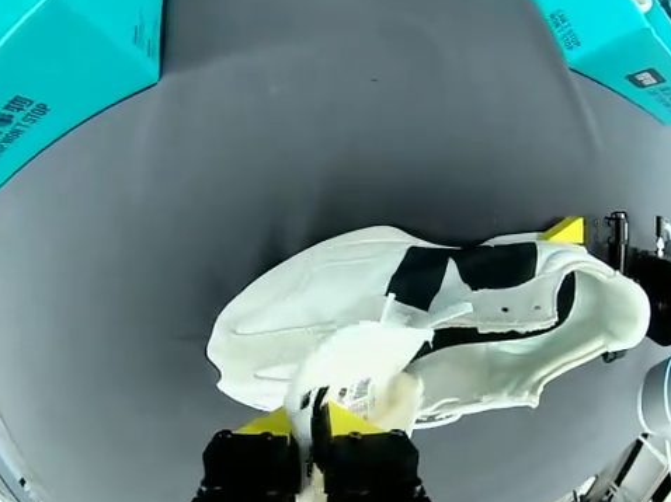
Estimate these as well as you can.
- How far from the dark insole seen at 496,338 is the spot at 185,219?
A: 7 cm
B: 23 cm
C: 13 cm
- B
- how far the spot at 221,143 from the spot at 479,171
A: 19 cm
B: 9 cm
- A
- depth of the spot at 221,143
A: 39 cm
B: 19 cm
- B
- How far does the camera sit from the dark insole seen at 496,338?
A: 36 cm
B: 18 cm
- B
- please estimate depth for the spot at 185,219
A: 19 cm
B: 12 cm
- A
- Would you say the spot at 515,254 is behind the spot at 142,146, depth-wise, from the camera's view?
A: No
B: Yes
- A
